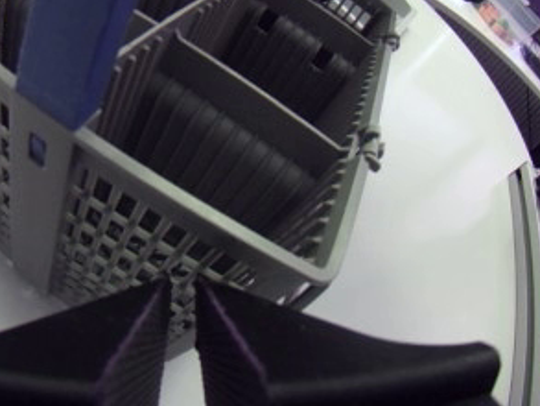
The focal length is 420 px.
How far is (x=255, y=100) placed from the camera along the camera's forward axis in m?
0.156

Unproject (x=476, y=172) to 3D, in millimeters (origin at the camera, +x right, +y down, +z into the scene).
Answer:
(258, -33, 472)

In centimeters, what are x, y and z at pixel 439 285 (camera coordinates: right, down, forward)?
(14.1, 6.7, 32.0)

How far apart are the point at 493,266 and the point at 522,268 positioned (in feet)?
0.187

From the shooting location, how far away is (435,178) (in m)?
0.403

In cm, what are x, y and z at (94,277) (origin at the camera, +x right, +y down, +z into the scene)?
(-6.3, 2.8, 14.2)

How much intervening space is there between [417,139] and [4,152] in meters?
0.397

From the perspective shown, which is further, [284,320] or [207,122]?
[207,122]

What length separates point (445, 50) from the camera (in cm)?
68.6

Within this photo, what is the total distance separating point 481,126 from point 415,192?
300mm

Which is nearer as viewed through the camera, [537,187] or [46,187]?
[46,187]

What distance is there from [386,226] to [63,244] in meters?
0.248

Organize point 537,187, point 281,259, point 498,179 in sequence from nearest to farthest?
point 281,259
point 537,187
point 498,179

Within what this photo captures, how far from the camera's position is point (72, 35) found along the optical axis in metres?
0.074

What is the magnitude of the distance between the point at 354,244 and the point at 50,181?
8.80 inches

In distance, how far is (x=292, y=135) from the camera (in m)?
0.159

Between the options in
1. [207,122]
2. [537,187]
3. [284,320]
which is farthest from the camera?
[537,187]

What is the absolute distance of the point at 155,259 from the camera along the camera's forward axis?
0.124 meters

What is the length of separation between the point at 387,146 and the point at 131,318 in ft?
1.146

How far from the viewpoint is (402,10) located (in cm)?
61.7

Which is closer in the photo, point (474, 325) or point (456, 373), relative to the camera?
point (456, 373)

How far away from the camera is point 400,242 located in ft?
1.044

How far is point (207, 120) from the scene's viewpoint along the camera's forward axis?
0.163m
